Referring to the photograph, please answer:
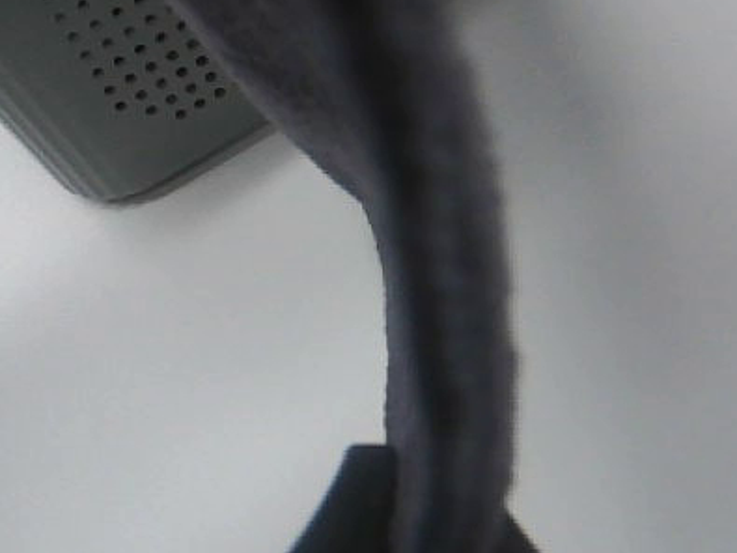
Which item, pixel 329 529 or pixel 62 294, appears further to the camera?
pixel 62 294

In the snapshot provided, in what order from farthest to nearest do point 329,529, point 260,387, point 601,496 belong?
point 260,387 → point 601,496 → point 329,529

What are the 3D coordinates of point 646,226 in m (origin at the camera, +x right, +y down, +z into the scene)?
(0.114, -0.020, 0.379)

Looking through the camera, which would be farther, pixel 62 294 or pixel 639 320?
pixel 62 294

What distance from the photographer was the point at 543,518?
1.062 ft

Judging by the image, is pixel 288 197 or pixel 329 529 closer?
pixel 329 529

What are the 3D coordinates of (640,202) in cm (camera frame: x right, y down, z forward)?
(11.4, -3.1, 38.6)

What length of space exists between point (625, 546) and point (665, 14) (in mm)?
260

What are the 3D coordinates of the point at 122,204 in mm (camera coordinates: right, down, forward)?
(-122, -36, 471)

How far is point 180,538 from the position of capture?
360 millimetres

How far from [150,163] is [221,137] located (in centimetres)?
3.7

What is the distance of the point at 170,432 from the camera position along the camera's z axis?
15.27 inches

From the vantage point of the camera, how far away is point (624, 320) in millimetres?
358

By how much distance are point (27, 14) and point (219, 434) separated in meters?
0.181

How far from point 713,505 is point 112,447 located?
0.235m

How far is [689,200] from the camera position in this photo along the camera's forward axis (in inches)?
14.97

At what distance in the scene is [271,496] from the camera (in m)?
0.359

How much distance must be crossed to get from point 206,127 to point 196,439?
155mm

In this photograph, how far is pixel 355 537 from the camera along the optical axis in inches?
3.58

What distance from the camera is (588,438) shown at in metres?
0.335

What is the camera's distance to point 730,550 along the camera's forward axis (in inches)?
11.84

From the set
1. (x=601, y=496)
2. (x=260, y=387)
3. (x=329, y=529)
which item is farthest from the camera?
(x=260, y=387)

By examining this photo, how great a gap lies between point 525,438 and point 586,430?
22 mm
